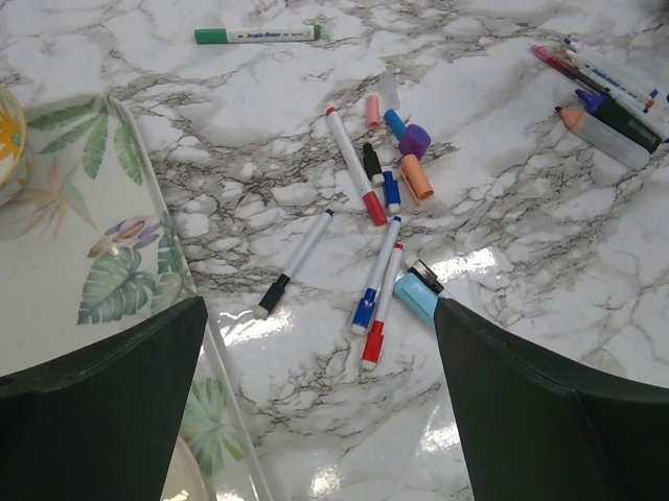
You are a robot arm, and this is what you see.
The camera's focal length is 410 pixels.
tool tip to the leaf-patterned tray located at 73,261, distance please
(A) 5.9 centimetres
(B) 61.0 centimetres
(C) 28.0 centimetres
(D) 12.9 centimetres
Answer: C
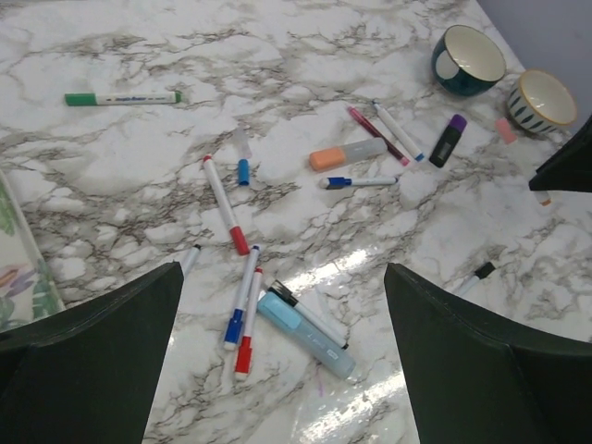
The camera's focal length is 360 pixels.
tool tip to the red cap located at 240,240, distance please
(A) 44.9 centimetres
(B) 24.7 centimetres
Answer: B
